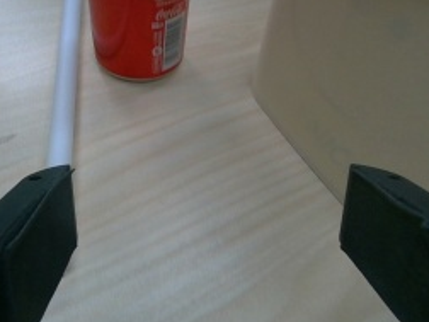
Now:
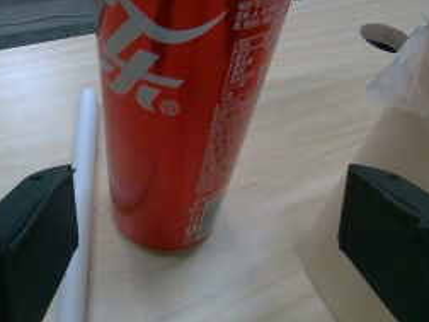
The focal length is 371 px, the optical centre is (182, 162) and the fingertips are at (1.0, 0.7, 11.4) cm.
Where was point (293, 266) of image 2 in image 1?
[244, 93]
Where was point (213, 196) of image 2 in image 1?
[173, 14]
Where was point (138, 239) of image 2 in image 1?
[116, 72]
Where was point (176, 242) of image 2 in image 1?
[146, 71]
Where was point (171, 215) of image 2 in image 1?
[140, 45]
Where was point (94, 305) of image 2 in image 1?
[81, 115]
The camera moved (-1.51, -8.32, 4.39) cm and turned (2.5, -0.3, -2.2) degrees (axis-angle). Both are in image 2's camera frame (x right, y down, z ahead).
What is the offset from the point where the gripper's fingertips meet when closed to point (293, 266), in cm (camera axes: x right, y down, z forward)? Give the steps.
In image 1: (244, 93)
Lens distortion: small
With the camera's turn undone = (244, 93) rotated by (-2.5, 0.3, 2.2) degrees = (248, 112)
Parallax in y = 112 - 266 = -154 px
Pixels from centre = 112 - 162 = -50 px
Depth = (focal length * move down - pixels from centre * move ahead) / parallax = (371 * (-8.32) - (-50) * 4.39) / (-154) = (-3086.72 - (-219.5)) / (-154) = -2867.22 / (-154) = 18.6 cm
Right of the camera = (x - centre x) * depth / focal length = (293 - 182) * 18.6 / 371 = 5.6 cm
Down from the camera = (y - centre y) * depth / focal length = (266 - 162) * 18.6 / 371 = 5.2 cm
From the fingertips = (right, down, depth) - fingertips = (5.6, 5.2, 18.6) - (1.0, 0.7, 11.4) = (4.6, 4.5, 7.2) cm
Between the fingers? no
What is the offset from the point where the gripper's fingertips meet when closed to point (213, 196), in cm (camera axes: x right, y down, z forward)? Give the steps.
In image 1: (173, 14)
Lens distortion: small
With the camera's turn undone = (173, 14) rotated by (-2.5, 0.3, 2.2) degrees = (180, 32)
Parallax in y = 32 - 196 = -164 px
Pixels from centre = 32 - 162 = -130 px
Depth = (focal length * move down - pixels from centre * move ahead) / parallax = (371 * (-8.32) - (-130) * 4.39) / (-164) = (-3086.72 - (-570.7)) / (-164) = -2516.02 / (-164) = 15.3 cm
Right of the camera = (x - centre x) * depth / focal length = (213 - 182) * 15.3 / 371 = 1.3 cm
Down from the camera = (y - centre y) * depth / focal length = (196 - 162) * 15.3 / 371 = 1.4 cm
From the fingertips = (right, down, depth) - fingertips = (1.3, 1.4, 15.3) - (1.0, 0.7, 11.4) = (0.3, 0.7, 3.9) cm
Between the fingers? no
